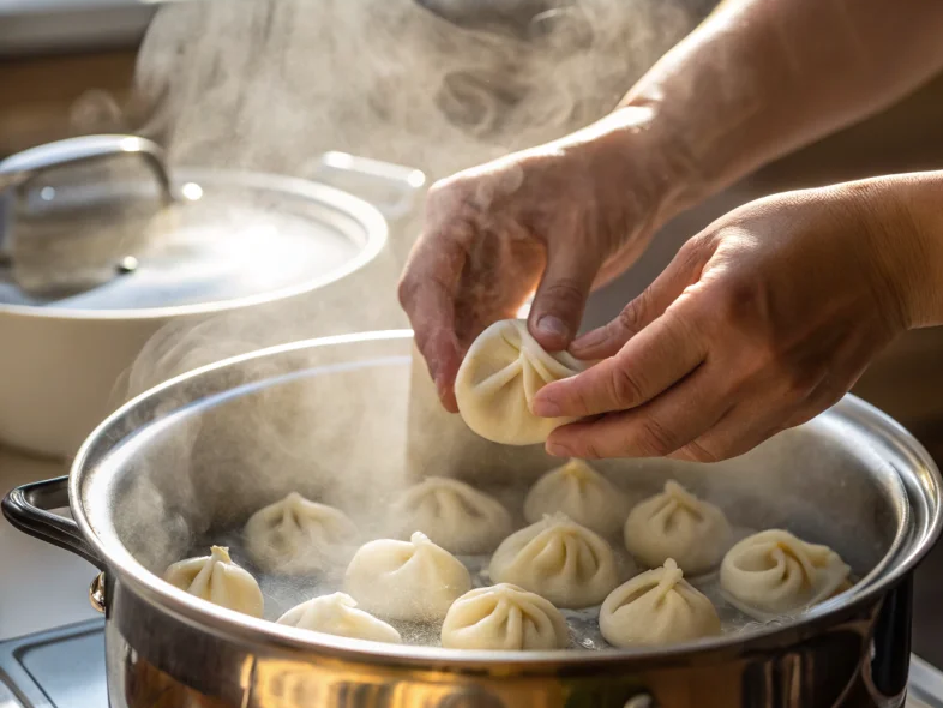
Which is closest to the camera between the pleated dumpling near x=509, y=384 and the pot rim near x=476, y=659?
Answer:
The pot rim is closer.
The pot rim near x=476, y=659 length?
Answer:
26.9 centimetres or so.
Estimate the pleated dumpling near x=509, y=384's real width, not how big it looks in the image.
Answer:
Somewhere near 5.3 centimetres.
